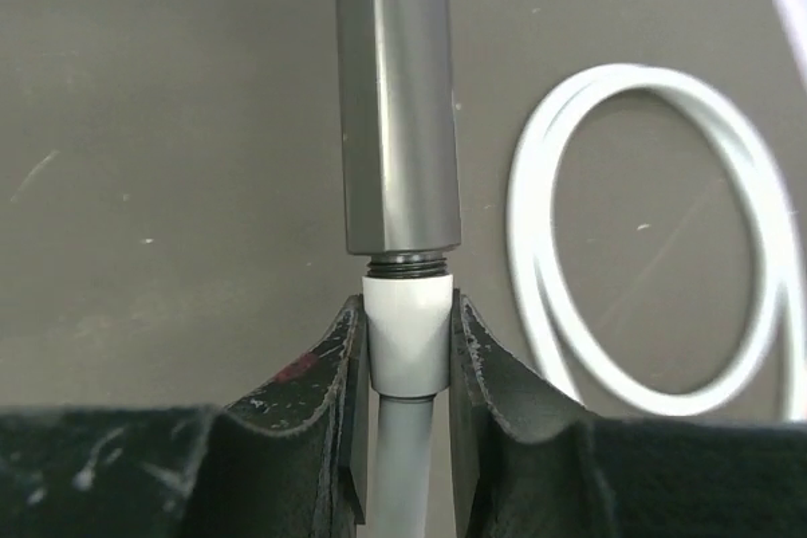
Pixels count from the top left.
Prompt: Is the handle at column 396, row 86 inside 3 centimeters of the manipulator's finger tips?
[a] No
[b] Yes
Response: a

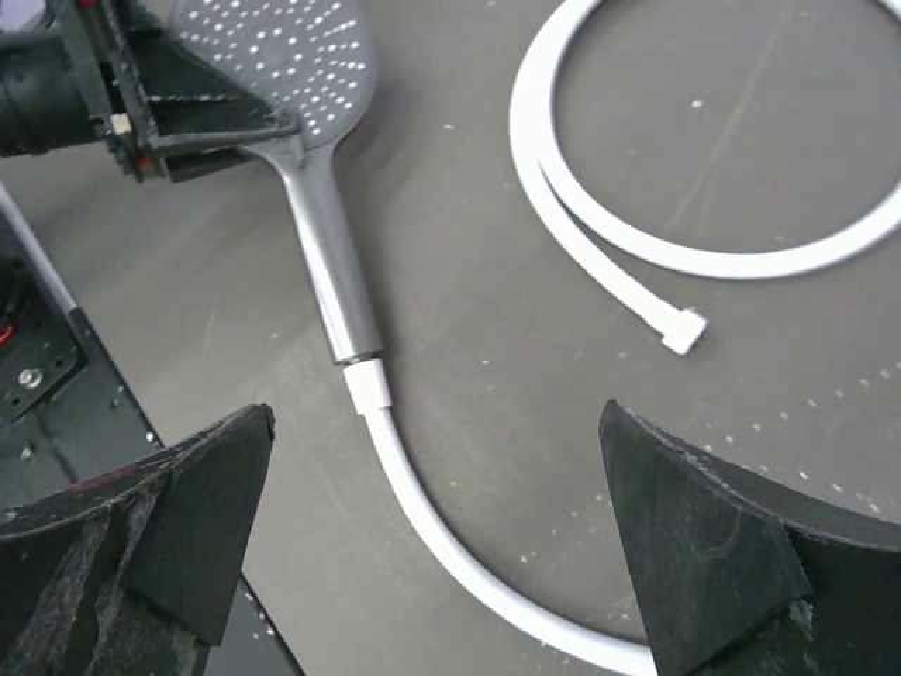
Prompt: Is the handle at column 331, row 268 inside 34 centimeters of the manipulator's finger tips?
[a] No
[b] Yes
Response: b

